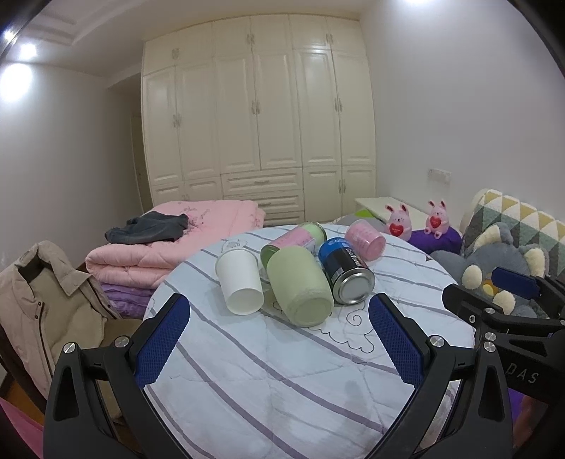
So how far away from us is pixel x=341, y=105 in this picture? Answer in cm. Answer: I'd say 180.3 cm.
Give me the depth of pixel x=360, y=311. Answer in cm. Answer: Somewhere near 27.3 cm.
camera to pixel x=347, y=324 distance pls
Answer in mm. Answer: I'd say 256 mm.
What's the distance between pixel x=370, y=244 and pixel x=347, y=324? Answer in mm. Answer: About 181 mm.
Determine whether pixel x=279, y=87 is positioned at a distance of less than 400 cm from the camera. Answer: yes
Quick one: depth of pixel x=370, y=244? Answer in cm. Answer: Somewhere near 38.3 cm.
